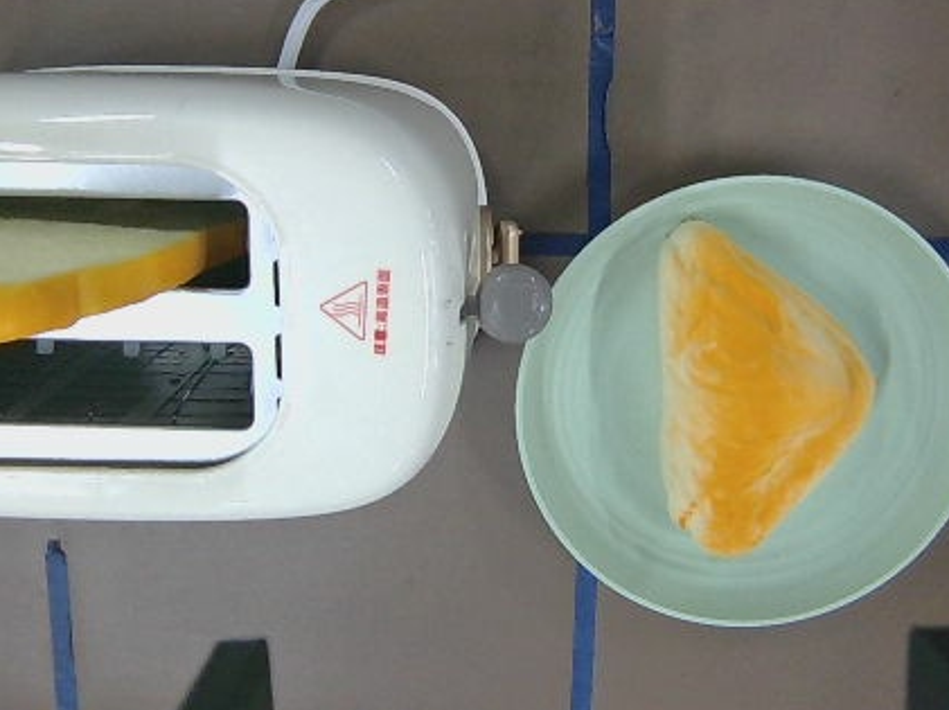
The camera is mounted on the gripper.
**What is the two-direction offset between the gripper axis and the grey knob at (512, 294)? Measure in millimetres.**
The gripper should go 10 millimetres to the left and 35 millimetres up.

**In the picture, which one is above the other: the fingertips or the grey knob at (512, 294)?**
The grey knob at (512, 294) appears above the fingertips in the picture.

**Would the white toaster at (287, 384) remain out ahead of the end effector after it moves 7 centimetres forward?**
Yes

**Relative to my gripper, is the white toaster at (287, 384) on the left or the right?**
It's left for the white toaster at (287, 384).

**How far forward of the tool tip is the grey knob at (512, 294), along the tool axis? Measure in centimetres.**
It's 16.0 centimetres.

